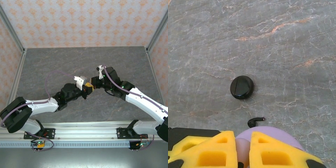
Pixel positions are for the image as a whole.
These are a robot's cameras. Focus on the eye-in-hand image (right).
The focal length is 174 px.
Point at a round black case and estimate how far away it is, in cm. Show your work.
Pixel: (242, 87)
Endpoints: (230, 87), (254, 87)
Apparent span = 254 - 230 = 24 px
Real span: about 4.9 cm
Depth = focal length * real span / apparent span = 174 * 4.9 / 24 = 35.5 cm
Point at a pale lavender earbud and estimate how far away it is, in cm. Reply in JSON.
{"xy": [243, 153], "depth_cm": 8.4}
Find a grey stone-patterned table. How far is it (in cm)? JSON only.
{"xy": [300, 23], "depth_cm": 36.3}
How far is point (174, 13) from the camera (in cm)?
59.2
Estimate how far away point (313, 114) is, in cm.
28.3
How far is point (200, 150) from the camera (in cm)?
7.0
